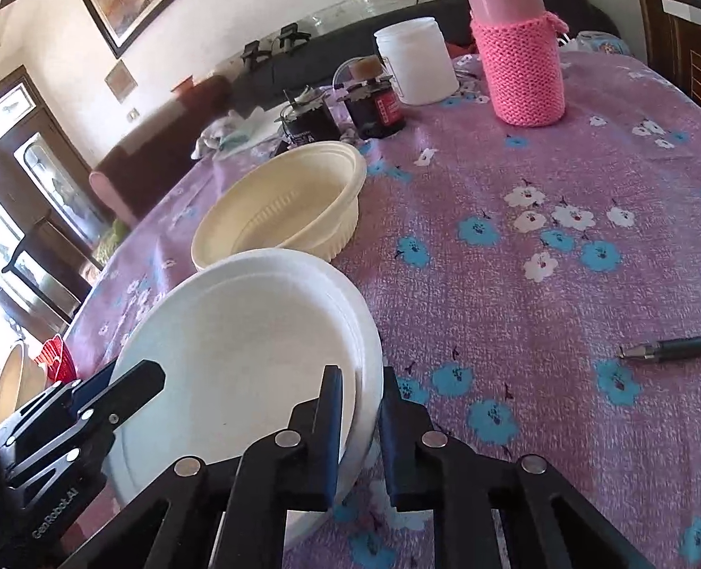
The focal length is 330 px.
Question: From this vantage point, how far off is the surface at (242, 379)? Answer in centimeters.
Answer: The surface at (242, 379) sits about 17.2 centimetres away.

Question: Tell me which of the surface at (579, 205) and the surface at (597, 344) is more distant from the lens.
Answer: I think the surface at (579, 205).

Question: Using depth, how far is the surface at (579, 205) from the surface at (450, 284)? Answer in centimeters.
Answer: Around 10.8 centimetres.

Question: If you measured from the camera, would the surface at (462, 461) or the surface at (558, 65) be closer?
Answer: It's the surface at (462, 461).

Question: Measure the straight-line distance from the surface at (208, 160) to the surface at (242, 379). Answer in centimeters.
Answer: It comes to 57.8 centimetres.

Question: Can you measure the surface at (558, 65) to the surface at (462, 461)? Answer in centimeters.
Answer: The distance is about 32.0 centimetres.

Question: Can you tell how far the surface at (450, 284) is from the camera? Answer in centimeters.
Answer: 17.5 centimetres from the camera.

